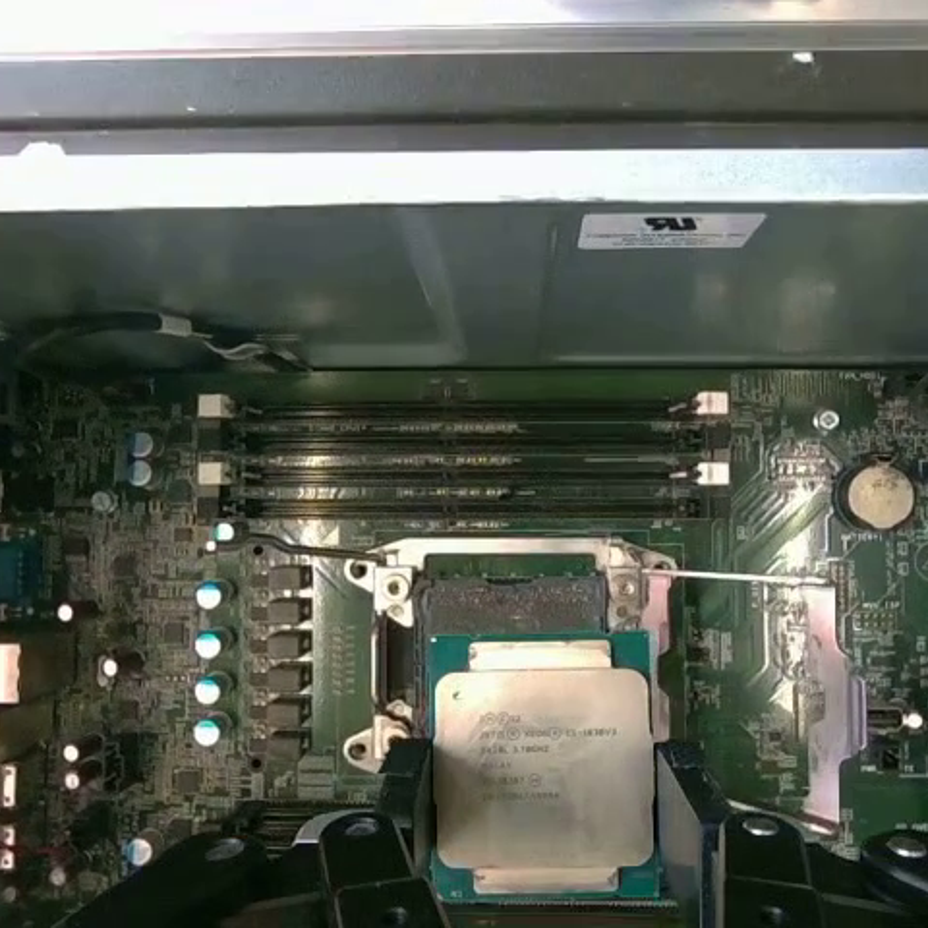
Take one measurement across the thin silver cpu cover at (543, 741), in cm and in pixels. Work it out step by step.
Real size ≈ 3.8 cm
Edge pixels: (542, 671), (545, 867)
Size in pixels = √((545 - 542)² + (867 - 671)²) = 196 px
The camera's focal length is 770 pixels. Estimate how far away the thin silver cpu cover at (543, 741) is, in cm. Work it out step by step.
Depth = focal length × real size / size in pixels = 770 × 3.8 / 196 = 14.9 cm
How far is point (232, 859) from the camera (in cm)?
10.1
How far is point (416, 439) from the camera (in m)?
0.24
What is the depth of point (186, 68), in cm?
9.4
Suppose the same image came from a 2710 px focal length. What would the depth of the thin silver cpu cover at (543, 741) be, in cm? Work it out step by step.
Depth = focal length × real size / size in pixels = 2710 × 3.8 / 196 = 52.5 cm
